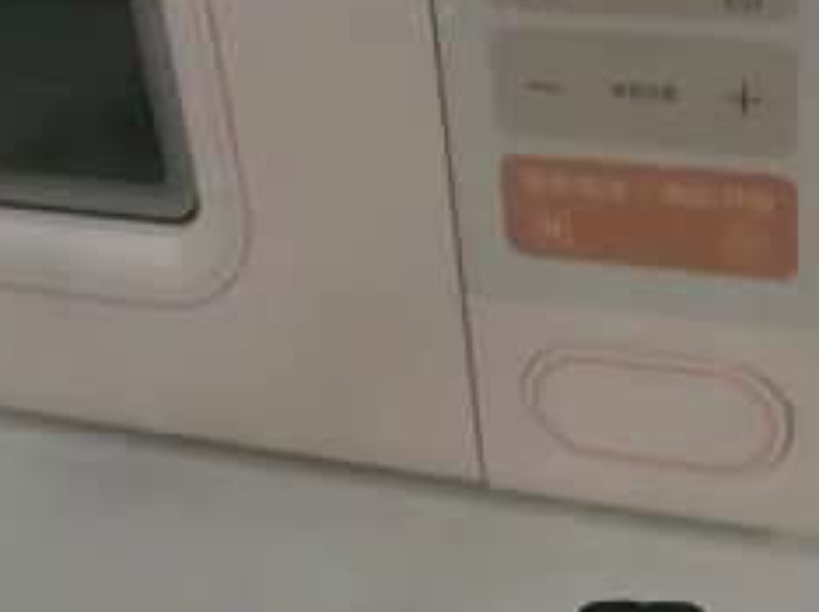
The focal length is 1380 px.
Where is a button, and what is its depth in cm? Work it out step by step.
Position in the image: (624, 407)
Opposite edges: (531, 396), (789, 426)
Size in the image = √((789 − 531)² + (426 − 396)²) = 260 px
Physical size ≈ 5.4 cm
Depth = focal length × physical size / size in the image = 1380 × 5.4 / 260 = 28.7 cm
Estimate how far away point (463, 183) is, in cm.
27.4
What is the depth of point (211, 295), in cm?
31.0
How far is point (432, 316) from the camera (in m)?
0.292
